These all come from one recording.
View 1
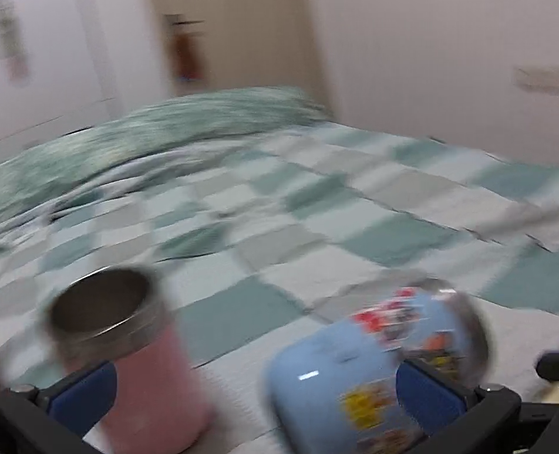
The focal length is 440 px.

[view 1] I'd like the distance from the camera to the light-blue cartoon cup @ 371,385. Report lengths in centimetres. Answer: I'd estimate 19.2 centimetres.
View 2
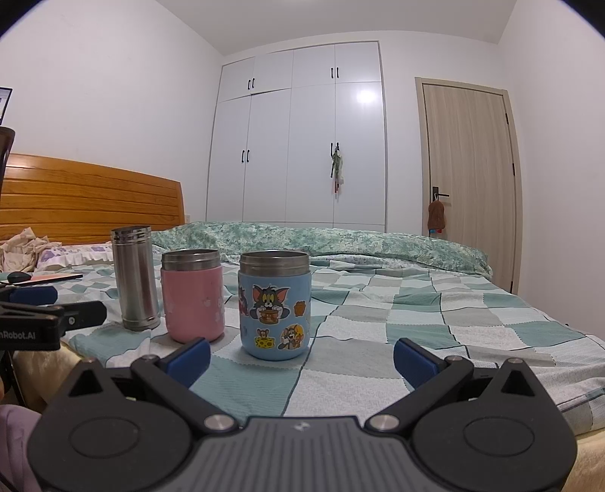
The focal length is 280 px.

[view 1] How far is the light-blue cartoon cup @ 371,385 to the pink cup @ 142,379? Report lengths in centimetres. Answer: It comes to 12.7 centimetres.
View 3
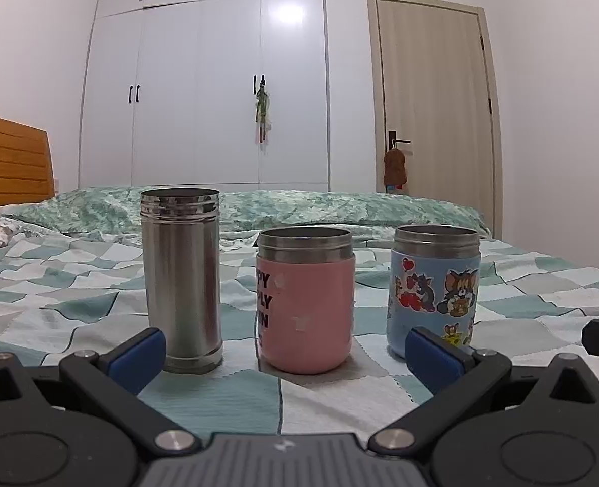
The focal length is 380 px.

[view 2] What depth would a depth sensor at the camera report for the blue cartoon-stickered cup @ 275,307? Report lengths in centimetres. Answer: The blue cartoon-stickered cup @ 275,307 sits about 28.2 centimetres away.
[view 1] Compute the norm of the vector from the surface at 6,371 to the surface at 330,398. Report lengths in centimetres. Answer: About 37.8 centimetres, straight-line.
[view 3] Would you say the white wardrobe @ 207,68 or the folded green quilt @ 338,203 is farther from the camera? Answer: The white wardrobe, I'd say.
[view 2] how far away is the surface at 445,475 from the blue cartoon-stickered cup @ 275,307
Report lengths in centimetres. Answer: It's about 25.1 centimetres.
